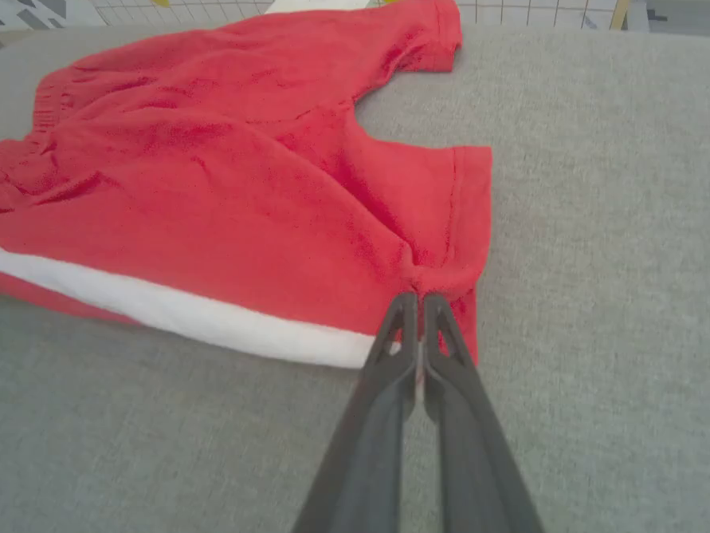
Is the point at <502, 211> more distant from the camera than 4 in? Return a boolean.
true

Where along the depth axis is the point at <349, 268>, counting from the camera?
About 6.9 in.

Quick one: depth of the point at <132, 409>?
Around 7.4 in.

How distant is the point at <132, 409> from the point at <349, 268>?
It comes to 4.6 in.

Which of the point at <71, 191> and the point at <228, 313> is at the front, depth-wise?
Pretty sure it's the point at <228, 313>.

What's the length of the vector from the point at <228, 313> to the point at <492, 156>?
That's roughly 5.6 in.

